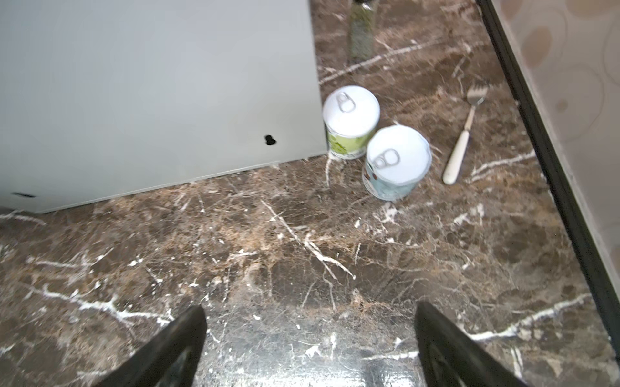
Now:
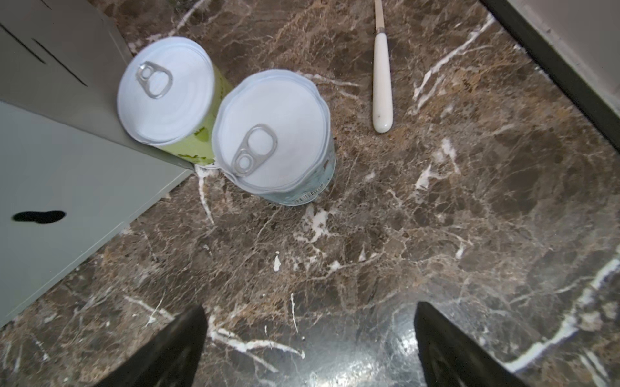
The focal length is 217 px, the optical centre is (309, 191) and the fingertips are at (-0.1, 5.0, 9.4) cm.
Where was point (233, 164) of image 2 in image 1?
[373, 161]
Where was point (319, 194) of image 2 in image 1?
[396, 199]
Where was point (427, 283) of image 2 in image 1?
[440, 273]
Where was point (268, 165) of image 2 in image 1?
[390, 169]
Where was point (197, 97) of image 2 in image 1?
[365, 121]
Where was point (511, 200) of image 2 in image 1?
[506, 253]
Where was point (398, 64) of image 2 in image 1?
[469, 152]
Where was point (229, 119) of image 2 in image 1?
[378, 139]
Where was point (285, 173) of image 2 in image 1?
[397, 176]
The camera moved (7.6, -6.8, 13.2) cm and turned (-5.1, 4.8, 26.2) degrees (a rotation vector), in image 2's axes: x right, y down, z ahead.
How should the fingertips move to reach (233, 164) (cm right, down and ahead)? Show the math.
Match in image 1: (373, 161)
Lens distortion: small
Without the rotation = (373, 161) rotated by (5.1, -4.8, -26.2) degrees = (331, 121)
Disparity in x = 331 - 233 = 98 px
Pixels from centre = 331 - 309 = 22 px
Depth = (focal length * move right - pixels from centre * move ahead) / disparity = (217 * 7.6 - 22 * 13.2) / 98 = (1649.2 - 290.4) / 98 = 1358.8 / 98 = 13.9 cm
Right of the camera = (x - centre x) * depth / focal length = (233 - 309) * 13.9 / 217 = -4.9 cm
Down from the camera = (y - centre y) * depth / focal length = (164 - 191) * 13.9 / 217 = -1.7 cm
Offset = (right, down, depth) - fingertips = (-4.9, -1.7, 13.9) - (-0.1, 5.0, 9.4) = (-4.8, -6.7, 4.5) cm
Between the fingers? no
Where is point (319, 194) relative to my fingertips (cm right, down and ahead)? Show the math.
Match in image 1: (396, 199)
Lens distortion: small
Without the rotation = (396, 199) rotated by (5.1, -4.8, -26.2) degrees = (367, 146)
Disparity in x = 367 - 319 = 48 px
Pixels from centre = 367 - 309 = 58 px
Depth = (focal length * move right - pixels from centre * move ahead) / disparity = (217 * 7.6 - 58 * 13.2) / 48 = (1649.2 - 765.6) / 48 = 883.6 / 48 = 18.4 cm
Right of the camera = (x - centre x) * depth / focal length = (319 - 309) * 18.4 / 217 = 0.8 cm
Down from the camera = (y - centre y) * depth / focal length = (194 - 191) * 18.4 / 217 = 0.3 cm
Offset = (right, down, depth) - fingertips = (0.8, 0.3, 18.4) - (-0.1, 5.0, 9.4) = (0.9, -4.7, 9.0) cm
Between the fingers? no
